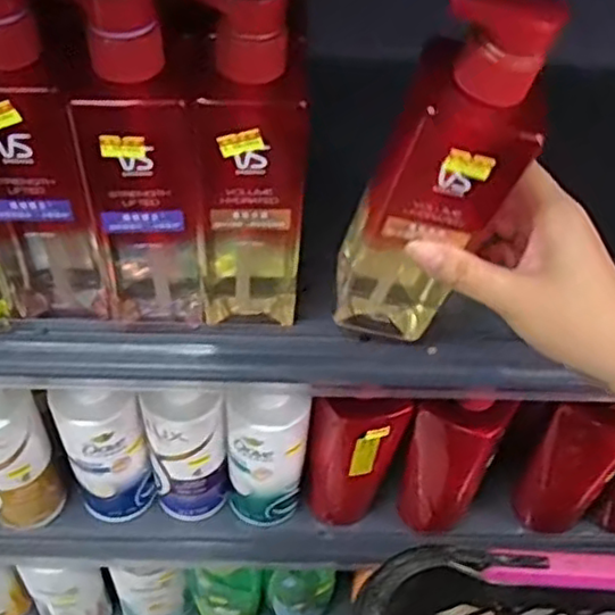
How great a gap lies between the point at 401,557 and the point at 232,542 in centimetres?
21.8

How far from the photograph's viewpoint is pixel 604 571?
2.045 feet

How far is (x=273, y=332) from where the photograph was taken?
1.636ft

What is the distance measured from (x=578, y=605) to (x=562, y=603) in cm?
1.4

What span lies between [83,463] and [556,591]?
444 millimetres

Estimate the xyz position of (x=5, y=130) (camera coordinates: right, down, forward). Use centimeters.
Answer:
(-15.3, -8.9, 37.1)

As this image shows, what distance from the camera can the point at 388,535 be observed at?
775mm

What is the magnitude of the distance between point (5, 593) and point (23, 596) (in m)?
0.03

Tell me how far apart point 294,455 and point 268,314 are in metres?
0.21

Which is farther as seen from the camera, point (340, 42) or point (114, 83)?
point (340, 42)

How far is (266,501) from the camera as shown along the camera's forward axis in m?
0.72

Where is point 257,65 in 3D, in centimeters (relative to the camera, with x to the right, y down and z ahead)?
(-2.5, -11.9, 36.5)

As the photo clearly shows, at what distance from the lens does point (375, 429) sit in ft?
2.07

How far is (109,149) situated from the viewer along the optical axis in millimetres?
372

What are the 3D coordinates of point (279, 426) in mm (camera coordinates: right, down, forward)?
(-24, 102, 619)

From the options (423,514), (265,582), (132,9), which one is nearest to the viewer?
(132,9)

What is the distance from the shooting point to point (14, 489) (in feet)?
2.21

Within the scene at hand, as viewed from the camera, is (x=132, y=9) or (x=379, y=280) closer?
(x=132, y=9)

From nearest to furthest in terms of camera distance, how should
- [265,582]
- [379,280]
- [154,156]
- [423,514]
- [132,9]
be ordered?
[132,9] < [154,156] < [379,280] < [423,514] < [265,582]

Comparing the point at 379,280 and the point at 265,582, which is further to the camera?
the point at 265,582

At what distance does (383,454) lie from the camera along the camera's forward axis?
66.1 centimetres

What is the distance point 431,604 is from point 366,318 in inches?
14.64

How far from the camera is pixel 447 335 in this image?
487 mm
